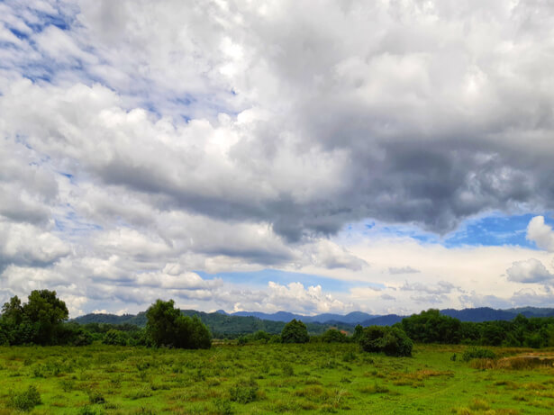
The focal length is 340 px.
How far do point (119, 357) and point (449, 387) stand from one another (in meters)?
43.8

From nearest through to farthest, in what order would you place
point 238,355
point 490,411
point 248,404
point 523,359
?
1. point 490,411
2. point 248,404
3. point 523,359
4. point 238,355

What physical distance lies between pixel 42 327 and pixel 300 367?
64.5 m

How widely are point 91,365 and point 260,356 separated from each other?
25.1 m

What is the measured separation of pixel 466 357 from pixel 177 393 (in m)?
51.1

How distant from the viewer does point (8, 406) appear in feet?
65.3

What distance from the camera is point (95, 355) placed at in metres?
53.8

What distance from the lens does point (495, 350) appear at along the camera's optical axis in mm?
76812

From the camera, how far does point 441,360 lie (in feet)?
193

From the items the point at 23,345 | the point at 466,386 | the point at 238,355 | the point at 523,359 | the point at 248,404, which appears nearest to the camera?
the point at 248,404

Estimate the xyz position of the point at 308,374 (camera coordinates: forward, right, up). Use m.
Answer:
(35.50, 3.29, -17.47)

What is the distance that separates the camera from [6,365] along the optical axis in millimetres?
39531

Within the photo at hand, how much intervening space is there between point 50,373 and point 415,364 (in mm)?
47050

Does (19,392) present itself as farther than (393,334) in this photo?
No

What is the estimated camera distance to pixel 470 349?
60.2 metres

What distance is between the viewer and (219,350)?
72562 mm

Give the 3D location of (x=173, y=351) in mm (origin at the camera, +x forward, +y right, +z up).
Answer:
(69125, -21036, -29268)

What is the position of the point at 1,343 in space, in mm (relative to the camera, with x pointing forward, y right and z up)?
(70062, -56733, -27996)

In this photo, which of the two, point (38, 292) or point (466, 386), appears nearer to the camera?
point (466, 386)

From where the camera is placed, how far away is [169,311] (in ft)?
260

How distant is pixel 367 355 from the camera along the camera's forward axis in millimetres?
61562

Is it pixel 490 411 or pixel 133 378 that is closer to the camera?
pixel 490 411

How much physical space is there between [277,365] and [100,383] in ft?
68.8
